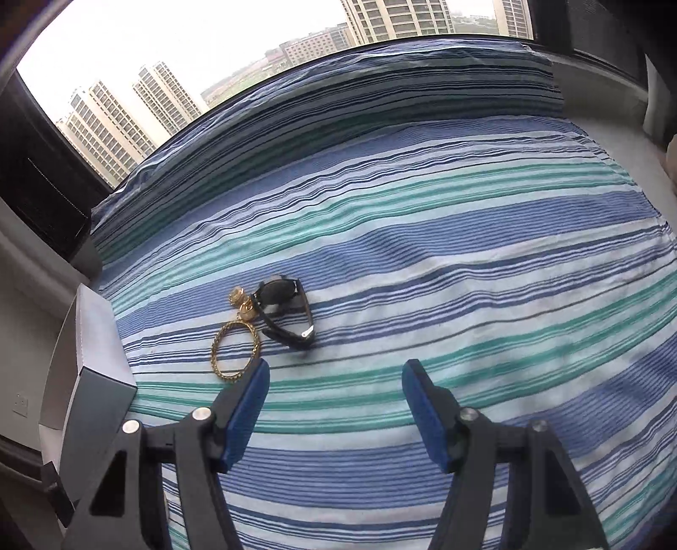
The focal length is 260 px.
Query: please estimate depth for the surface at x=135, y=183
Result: 0.431 m.
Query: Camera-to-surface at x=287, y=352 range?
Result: 0.236 m.
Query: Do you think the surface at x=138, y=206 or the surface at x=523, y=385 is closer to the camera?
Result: The surface at x=523, y=385.
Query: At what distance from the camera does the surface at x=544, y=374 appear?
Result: 0.140 m.
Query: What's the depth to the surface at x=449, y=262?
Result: 0.214 m.
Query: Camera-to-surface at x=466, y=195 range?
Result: 0.247 m.
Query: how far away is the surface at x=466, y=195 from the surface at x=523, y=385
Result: 0.204 m.
